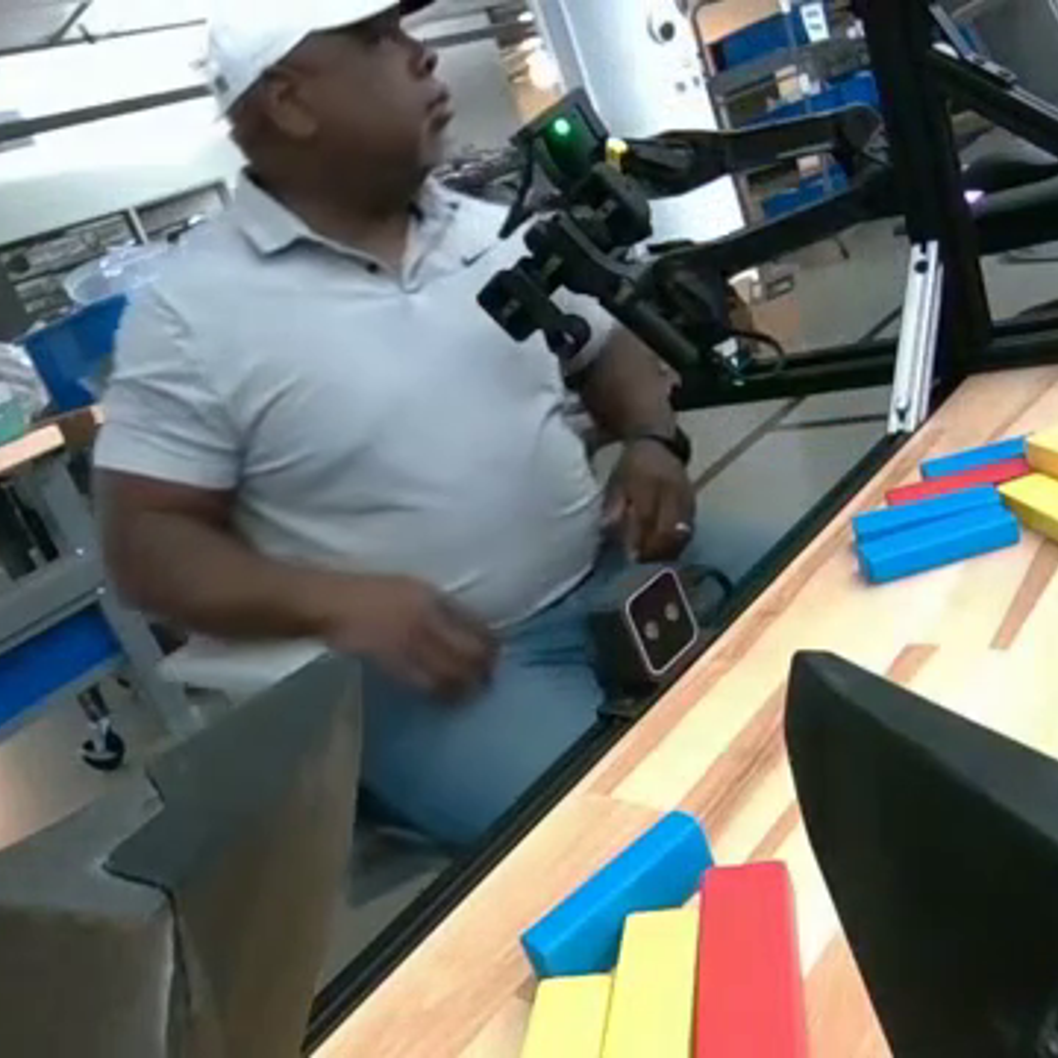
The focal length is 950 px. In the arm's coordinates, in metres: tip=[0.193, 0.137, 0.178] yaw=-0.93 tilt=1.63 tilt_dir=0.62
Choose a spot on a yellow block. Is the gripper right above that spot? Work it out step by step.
Yellow block: pixel (650, 1009)
Going straight down, the gripper lands: below the picture
Offset right in the picture ≈ -0.021 m
Offset up in the picture ≈ 0.131 m
Picture right, in the arm's axes = (cos(yaw), sin(yaw)) = (cos(-0.93), sin(-0.93)) = (0.598, -0.802)
Picture up, in the arm's axes = (-sin(yaw), cos(yaw)) = (0.802, 0.598)
Move = offset right * picture right + offset up * picture up = -0.021 * (0.598, -0.802) + 0.131 * (0.802, 0.598) = (0.093, 0.095) m
Target = tip + move = (0.193, 0.137) + (0.093, 0.095) = (0.286, 0.232) m
Distance to move = sqrt(0.093^2 + 0.095^2) = 0.133 m
Lined up (within 0.02 m)? 0.133 >= 0.02, so no
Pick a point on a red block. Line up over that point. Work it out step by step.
Red block: pixel (747, 1009)
Going straight down, the gripper lands: below the picture
Offset right in the picture ≈ 0.007 m
Offset up in the picture ≈ 0.121 m
Picture right, in the arm's axes = (cos(yaw), sin(yaw)) = (cos(-0.93), sin(-0.93)) = (0.598, -0.802)
Picture up, in the arm's axes = (-sin(yaw), cos(yaw)) = (0.802, 0.598)
Move = offset right * picture right + offset up * picture up = 0.007 * (0.598, -0.802) + 0.121 * (0.802, 0.598) = (0.101, 0.067) m
Target = tip + move = (0.193, 0.137) + (0.101, 0.067) = (0.294, 0.204) m
Distance to move = sqrt(0.101^2 + 0.067^2) = 0.121 m
Lined up already (within 0.02 m)? 0.121 >= 0.02, so no
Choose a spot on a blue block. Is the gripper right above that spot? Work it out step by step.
Blue block: pixel (650, 880)
Going straight down, the gripper lands: below the picture
Offset right in the picture ≈ -0.011 m
Offset up in the picture ≈ 0.184 m
Picture right, in the arm's axes = (cos(yaw), sin(yaw)) = (cos(-0.93), sin(-0.93)) = (0.598, -0.802)
Picture up, in the arm's axes = (-sin(yaw), cos(yaw)) = (0.802, 0.598)
Move = offset right * picture right + offset up * picture up = -0.011 * (0.598, -0.802) + 0.184 * (0.802, 0.598) = (0.141, 0.119) m
Target = tip + move = (0.193, 0.137) + (0.141, 0.119) = (0.334, 0.256) m
Distance to move = sqrt(0.141^2 + 0.119^2) = 0.185 m
Lined up (within 0.02 m)? 0.185 >= 0.02, so no
